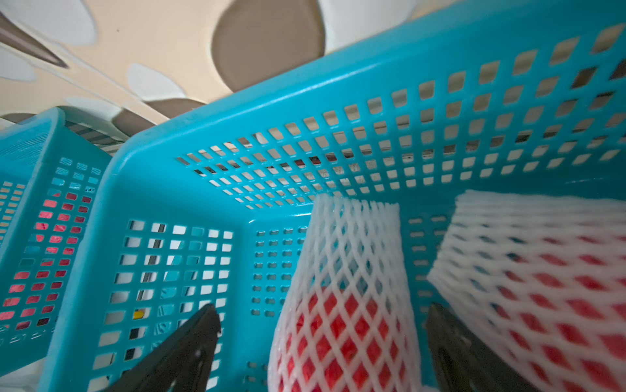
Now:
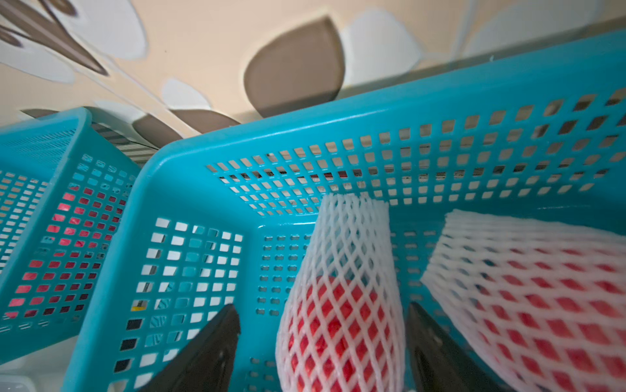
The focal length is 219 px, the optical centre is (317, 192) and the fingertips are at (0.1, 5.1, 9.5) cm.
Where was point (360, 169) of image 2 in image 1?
[350, 149]
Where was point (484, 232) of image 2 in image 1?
[506, 217]
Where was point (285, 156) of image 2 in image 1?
[260, 140]
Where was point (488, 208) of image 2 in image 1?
[510, 185]
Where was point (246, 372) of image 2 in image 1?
[243, 377]
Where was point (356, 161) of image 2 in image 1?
[344, 139]
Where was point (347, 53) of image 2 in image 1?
[324, 7]
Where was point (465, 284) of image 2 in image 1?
[482, 283]
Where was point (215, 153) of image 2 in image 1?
[182, 141]
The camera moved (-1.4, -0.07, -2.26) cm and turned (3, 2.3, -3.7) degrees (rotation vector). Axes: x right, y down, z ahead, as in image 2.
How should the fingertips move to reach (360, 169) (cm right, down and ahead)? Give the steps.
Match in image 1: (350, 149)
Lens distortion: small
With the camera's turn undone = (350, 149) rotated by (-3, -2.3, 3.7) degrees = (343, 163)
Parallax in x = 343 − 360 = -17 px
Pixels from centre = 343 − 317 = 26 px
Depth = (focal length × move right − pixels from centre × move ahead) / parallax = (219 × (-1.4) − 26 × (-2.26)) / (-17) = (-306.6 − (-58.76)) / (-17) = -247.84 / (-17) = 14.6 cm
Right of the camera = (x − centre x) × depth / focal length = (360 − 317) × 14.6 / 219 = 2.9 cm
Down from the camera = (y − centre y) × depth / focal length = (169 − 192) × 14.6 / 219 = -1.5 cm
Offset = (right, down, depth) − fingertips = (2.9, -1.5, 14.6) − (0.1, 5.1, 9.5) = (2.8, -6.6, 5.1) cm
Between the fingers? no
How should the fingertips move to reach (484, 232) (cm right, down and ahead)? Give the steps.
Match in image 1: (506, 217)
Lens distortion: small
With the camera's turn undone = (506, 217) rotated by (-3, -2.3, 3.7) degrees = (490, 239)
Parallax in y = 239 − 232 = 7 px, too small to triangulate
Estimated depth ≈ 11.3 cm
Right of the camera = (x − centre x) × depth / focal length = (484 − 317) × 11.3 / 219 = 8.6 cm
Down from the camera = (y − centre y) × depth / focal length = (232 − 192) × 11.3 / 219 = 2.1 cm
Offset = (right, down, depth) − fingertips = (8.6, 2.1, 11.3) − (0.1, 5.1, 9.5) = (8.5, -3.0, 1.8) cm
Between the fingers? no
